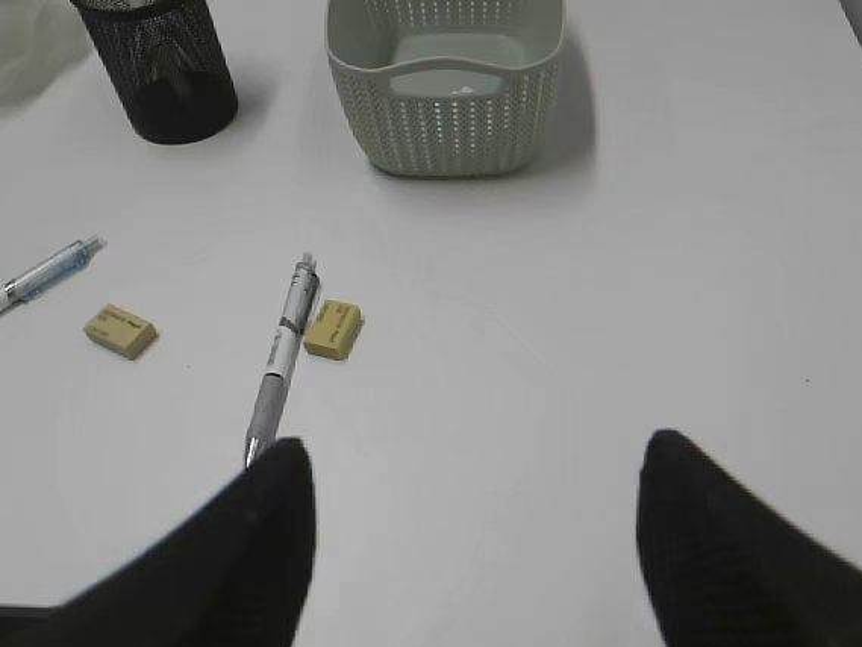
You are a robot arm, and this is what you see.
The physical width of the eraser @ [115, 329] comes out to 2.2cm.
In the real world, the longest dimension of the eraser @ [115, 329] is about 3.3cm.
